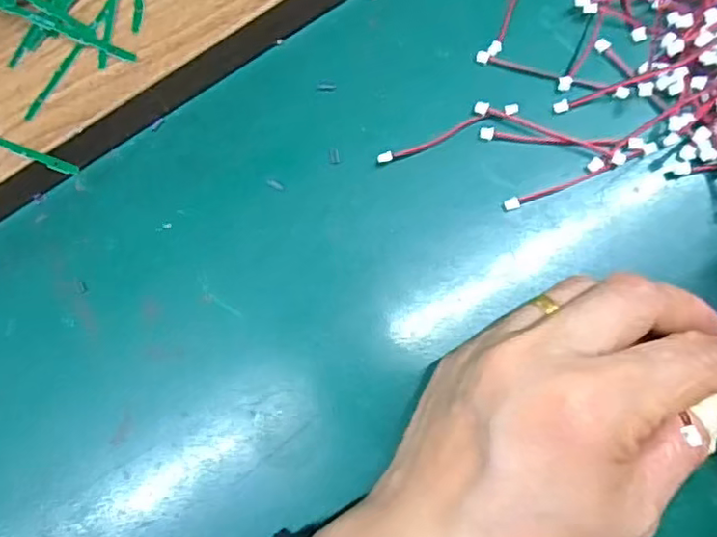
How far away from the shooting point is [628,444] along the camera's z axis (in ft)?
0.559

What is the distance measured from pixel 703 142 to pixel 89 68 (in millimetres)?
237

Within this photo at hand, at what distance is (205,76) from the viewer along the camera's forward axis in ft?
0.822

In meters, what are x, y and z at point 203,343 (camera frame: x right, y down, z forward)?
(-0.066, 0.032, 0.238)

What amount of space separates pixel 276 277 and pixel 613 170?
135 millimetres

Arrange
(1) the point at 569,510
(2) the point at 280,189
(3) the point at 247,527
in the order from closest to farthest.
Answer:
(1) the point at 569,510, (3) the point at 247,527, (2) the point at 280,189

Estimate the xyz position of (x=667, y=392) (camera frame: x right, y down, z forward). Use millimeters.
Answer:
(80, 34, 176)

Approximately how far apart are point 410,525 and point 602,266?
0.131 meters

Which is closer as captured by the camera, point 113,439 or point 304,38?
point 113,439

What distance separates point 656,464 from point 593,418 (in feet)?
0.139

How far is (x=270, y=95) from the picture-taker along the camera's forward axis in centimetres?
25.2

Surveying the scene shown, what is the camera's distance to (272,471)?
23.0 cm

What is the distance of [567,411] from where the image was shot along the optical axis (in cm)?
16.6

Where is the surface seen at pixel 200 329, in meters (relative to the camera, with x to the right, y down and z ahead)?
(-0.067, 0.026, 0.239)

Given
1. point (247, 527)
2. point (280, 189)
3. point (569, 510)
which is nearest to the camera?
point (569, 510)

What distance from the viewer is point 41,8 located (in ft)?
0.743

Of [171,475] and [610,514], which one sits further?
[171,475]

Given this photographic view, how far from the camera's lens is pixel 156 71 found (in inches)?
9.01

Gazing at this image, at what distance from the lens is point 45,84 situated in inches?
8.84

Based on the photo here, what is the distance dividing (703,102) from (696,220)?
0.043m

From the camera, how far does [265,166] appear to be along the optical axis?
0.249 meters

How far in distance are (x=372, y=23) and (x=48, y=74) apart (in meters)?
0.137

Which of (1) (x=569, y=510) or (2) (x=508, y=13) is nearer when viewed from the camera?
(1) (x=569, y=510)
